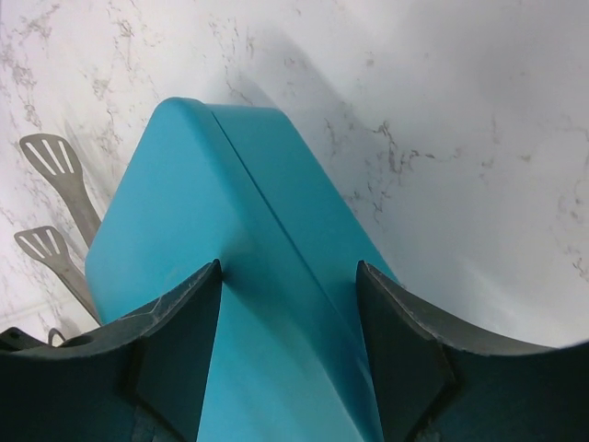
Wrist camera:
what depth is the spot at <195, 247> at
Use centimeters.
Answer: About 15.9cm.
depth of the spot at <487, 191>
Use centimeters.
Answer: Maybe 14.4cm.
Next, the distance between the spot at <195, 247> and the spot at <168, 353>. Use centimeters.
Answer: ~7.6cm
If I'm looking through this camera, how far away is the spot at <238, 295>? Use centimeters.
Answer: The camera is 14.4cm from the spot at <238, 295>.
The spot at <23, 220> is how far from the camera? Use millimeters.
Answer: The spot at <23, 220> sits about 515mm away.
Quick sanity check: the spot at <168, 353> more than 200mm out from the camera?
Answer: nope
